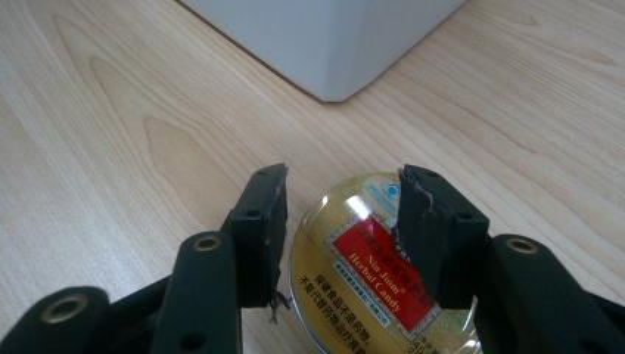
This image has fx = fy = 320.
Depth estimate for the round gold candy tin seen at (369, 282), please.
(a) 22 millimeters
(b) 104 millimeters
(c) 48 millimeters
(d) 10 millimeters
(b) 104 millimeters
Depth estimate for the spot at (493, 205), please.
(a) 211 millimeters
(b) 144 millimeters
(b) 144 millimeters
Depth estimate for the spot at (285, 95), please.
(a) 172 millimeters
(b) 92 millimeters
(a) 172 millimeters
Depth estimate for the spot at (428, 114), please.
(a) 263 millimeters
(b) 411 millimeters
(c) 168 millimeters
(c) 168 millimeters
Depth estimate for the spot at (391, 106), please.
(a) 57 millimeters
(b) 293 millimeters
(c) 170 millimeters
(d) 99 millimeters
(c) 170 millimeters
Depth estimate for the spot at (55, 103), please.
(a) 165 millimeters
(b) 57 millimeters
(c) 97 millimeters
(a) 165 millimeters
